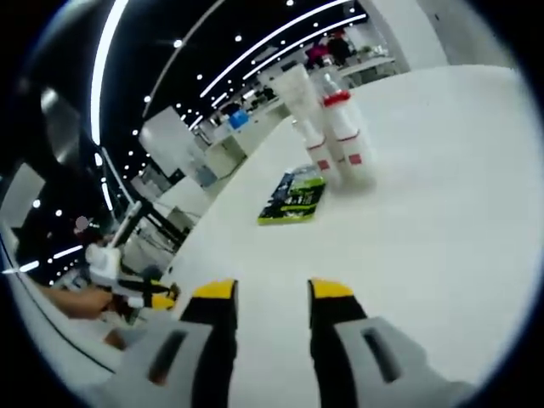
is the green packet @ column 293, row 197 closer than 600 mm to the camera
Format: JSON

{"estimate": true}

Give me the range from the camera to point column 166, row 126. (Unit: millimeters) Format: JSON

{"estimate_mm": 3652}

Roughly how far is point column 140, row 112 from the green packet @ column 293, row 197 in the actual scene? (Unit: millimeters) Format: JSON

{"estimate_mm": 4673}

